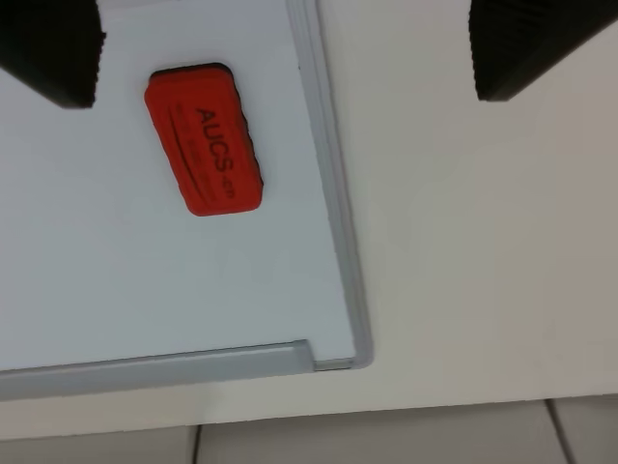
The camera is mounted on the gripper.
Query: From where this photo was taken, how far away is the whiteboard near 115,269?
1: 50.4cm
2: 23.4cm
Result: 1
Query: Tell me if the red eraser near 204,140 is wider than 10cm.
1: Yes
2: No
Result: 2
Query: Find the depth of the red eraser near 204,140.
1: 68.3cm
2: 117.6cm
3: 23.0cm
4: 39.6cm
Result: 4
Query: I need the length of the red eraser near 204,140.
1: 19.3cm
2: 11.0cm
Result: 2
